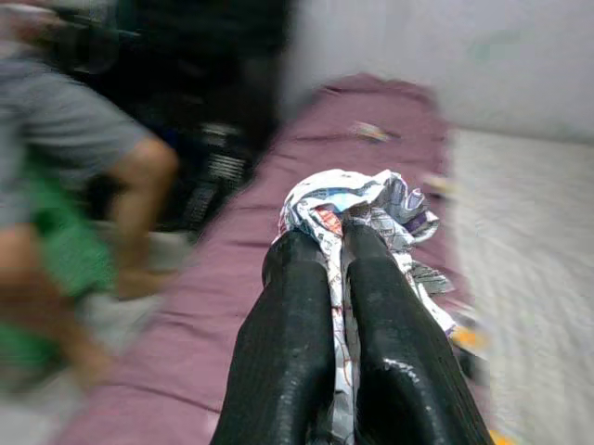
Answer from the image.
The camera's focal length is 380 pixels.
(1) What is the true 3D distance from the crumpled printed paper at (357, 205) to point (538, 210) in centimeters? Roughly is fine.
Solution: 98 centimeters.
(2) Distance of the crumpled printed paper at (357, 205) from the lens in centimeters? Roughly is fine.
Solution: 10 centimeters.
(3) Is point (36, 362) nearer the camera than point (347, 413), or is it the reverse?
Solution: Point (347, 413).
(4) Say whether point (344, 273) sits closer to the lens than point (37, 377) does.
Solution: Yes.
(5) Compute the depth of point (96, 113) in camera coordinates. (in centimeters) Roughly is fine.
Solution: 90 centimeters.
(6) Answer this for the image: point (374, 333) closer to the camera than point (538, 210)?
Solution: Yes.
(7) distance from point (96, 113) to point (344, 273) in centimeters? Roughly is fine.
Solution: 99 centimeters.
